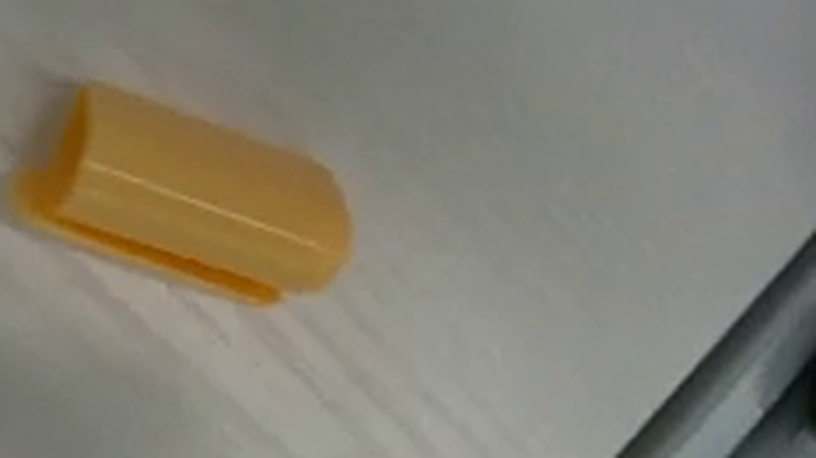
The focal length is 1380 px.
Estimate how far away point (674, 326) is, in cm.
22.5
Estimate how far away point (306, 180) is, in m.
0.19
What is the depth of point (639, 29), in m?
0.21
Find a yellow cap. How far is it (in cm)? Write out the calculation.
Location: (145, 183)
Edge pixels: (57, 151), (343, 255)
Size in pixels = sqrt((343 - 57)^2 + (255 - 151)^2) = 304 px
Real size: about 4.1 cm
Depth = focal length * real size / size in pixels = 1380 * 4.1 / 304 = 18.6 cm
